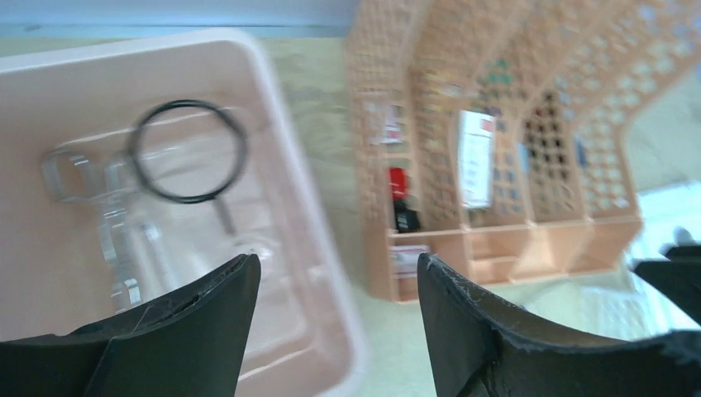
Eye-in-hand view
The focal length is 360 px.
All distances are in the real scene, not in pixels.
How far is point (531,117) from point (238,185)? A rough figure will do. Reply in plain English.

Somewhere around 0.39 m.

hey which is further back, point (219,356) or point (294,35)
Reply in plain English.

I think point (294,35).

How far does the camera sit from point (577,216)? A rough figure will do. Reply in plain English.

That's 0.41 m.

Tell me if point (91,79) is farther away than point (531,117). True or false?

False.

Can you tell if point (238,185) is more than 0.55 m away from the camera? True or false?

False.

